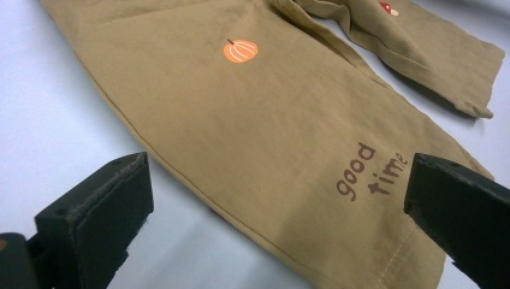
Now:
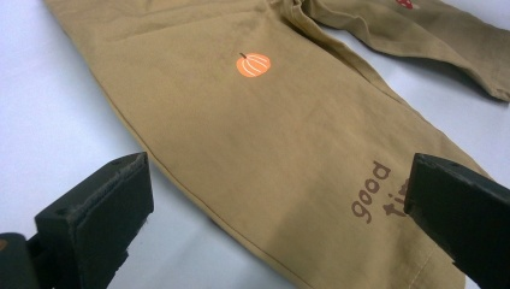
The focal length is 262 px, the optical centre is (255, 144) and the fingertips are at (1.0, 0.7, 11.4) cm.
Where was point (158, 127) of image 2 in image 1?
[142, 106]
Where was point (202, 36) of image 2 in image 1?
[189, 22]
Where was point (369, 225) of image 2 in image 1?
[354, 203]
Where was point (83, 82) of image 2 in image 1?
[70, 66]
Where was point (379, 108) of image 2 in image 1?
[365, 92]
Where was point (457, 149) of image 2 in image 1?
[440, 131]
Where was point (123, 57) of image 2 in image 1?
[108, 39]
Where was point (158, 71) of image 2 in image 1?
[143, 54]
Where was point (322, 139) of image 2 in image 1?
[308, 121]
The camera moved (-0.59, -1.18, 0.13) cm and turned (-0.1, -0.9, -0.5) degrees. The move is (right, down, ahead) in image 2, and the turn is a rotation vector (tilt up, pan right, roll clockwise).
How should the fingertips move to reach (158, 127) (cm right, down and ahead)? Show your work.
In image 1: (142, 106)
Lens distortion: small
Corrected for the turn = (142, 106) rotated by (0.1, 0.9, 0.5) degrees = (147, 105)
Disparity in y = 105 - 127 = -22 px
Pixels from centre = 105 - 144 = -39 px
Depth = (focal length * move down - pixels from centre * move ahead) / disparity = (262 * (-1.18) - (-39) * 0.13) / (-22) = (-309.16 - (-5.07)) / (-22) = -304.09 / (-22) = 13.8 cm
Right of the camera = (x - centre x) * depth / focal length = (158 - 255) * 13.8 / 262 = -5.1 cm
Down from the camera = (y - centre y) * depth / focal length = (127 - 144) * 13.8 / 262 = -0.9 cm
From the fingertips = (right, down, depth) - fingertips = (-5.1, -0.9, 13.8) - (1.0, 0.7, 11.4) = (-6.1, -1.6, 2.4) cm
Would closing now pinch that exact spot? no
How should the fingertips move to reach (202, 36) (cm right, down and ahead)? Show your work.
In image 1: (189, 22)
Lens distortion: small
Corrected for the turn = (189, 22) rotated by (0.1, 0.9, 0.5) degrees = (194, 21)
Disparity in y = 21 - 36 = -15 px
Pixels from centre = 21 - 144 = -123 px
Depth = (focal length * move down - pixels from centre * move ahead) / disparity = (262 * (-1.18) - (-123) * 0.13) / (-15) = (-309.16 - (-15.99)) / (-15) = -293.17 / (-15) = 19.5 cm
Right of the camera = (x - centre x) * depth / focal length = (202 - 255) * 19.5 / 262 = -3.9 cm
Down from the camera = (y - centre y) * depth / focal length = (36 - 144) * 19.5 / 262 = -8.0 cm
From the fingertips = (right, down, depth) - fingertips = (-3.9, -8.0, 19.5) - (1.0, 0.7, 11.4) = (-4.9, -8.7, 8.1) cm
Would closing now pinch that exact spot? no
